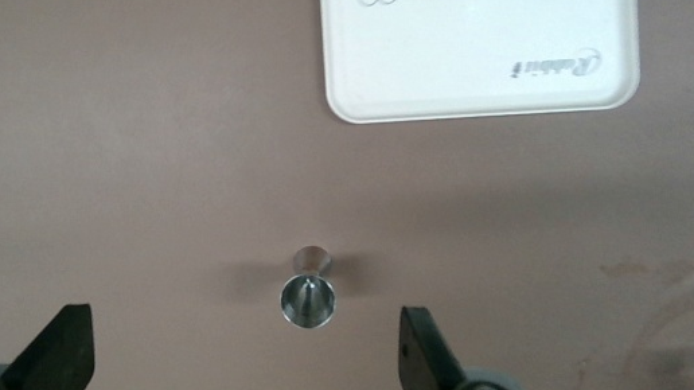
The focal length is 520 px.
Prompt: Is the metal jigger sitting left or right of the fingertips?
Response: Right

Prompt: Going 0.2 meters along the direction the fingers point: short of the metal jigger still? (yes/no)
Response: Yes

